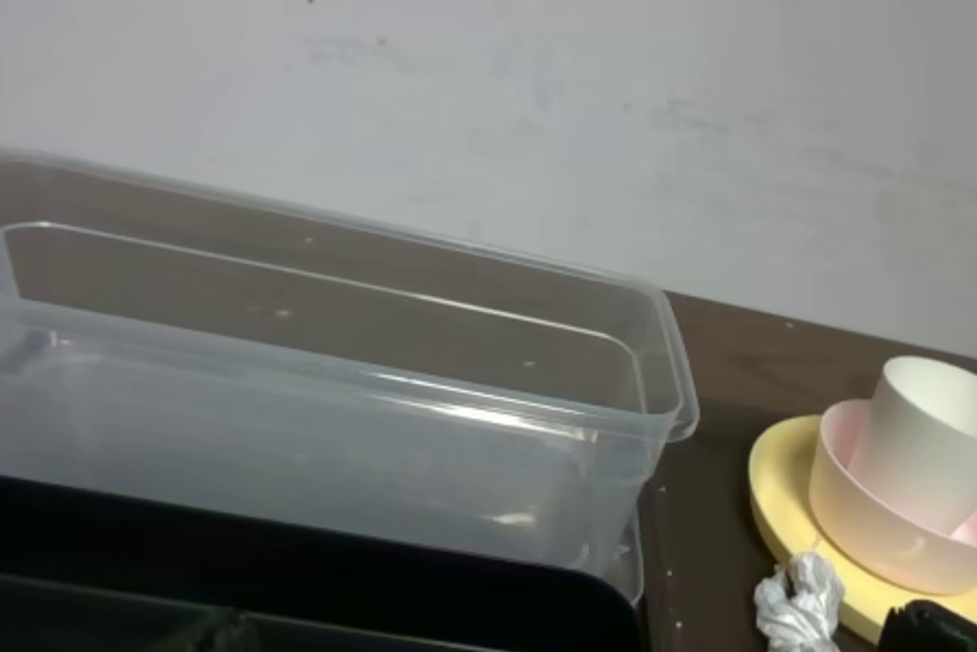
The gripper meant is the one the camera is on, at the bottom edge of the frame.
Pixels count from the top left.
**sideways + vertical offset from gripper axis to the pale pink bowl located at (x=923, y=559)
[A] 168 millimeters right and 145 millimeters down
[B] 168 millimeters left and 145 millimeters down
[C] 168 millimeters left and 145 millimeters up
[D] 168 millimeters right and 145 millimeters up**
[A] 168 millimeters right and 145 millimeters down

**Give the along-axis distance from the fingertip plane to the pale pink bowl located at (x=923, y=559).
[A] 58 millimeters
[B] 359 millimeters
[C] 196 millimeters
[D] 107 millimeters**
[C] 196 millimeters

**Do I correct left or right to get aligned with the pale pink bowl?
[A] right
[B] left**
[A] right

